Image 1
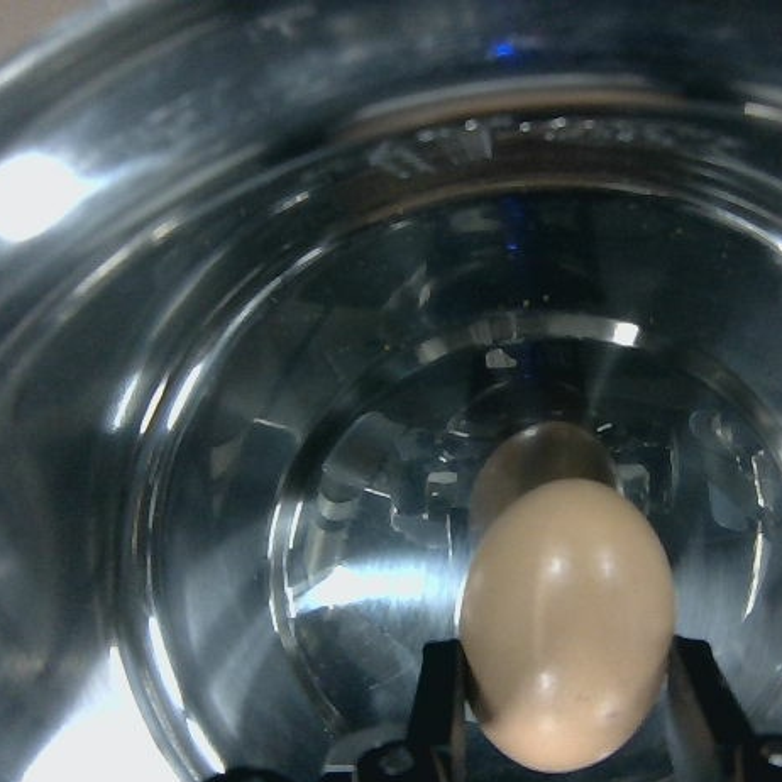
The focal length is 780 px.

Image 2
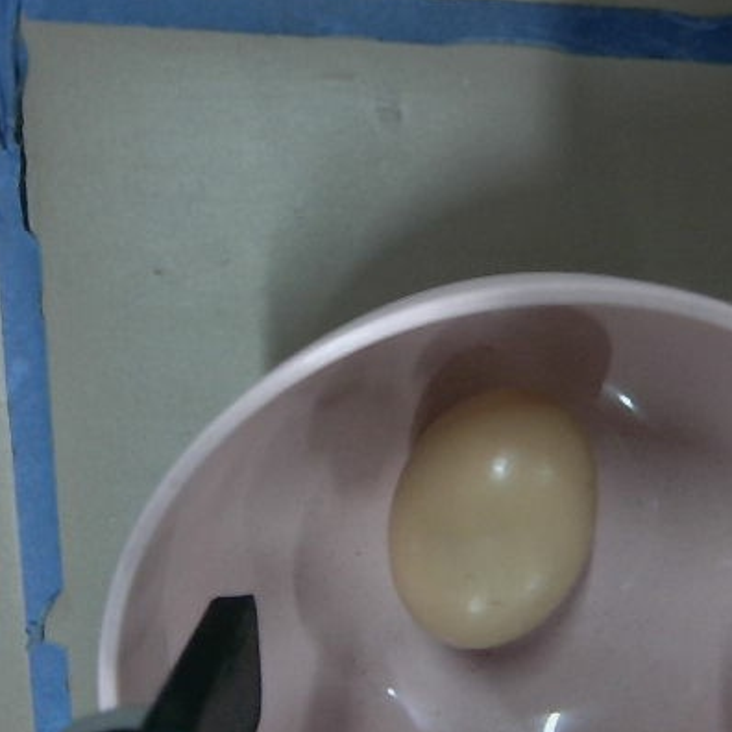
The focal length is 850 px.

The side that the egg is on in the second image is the right.
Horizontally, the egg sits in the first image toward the right.
